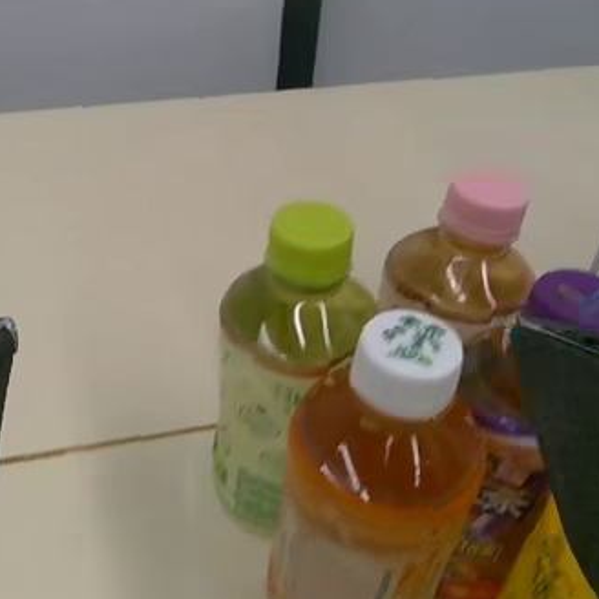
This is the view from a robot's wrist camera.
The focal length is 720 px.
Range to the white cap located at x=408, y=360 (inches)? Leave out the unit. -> 8
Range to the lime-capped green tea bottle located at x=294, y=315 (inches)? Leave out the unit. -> 10
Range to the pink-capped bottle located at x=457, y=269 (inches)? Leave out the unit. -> 11
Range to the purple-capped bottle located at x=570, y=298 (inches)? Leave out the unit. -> 9
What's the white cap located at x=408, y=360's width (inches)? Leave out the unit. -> 1
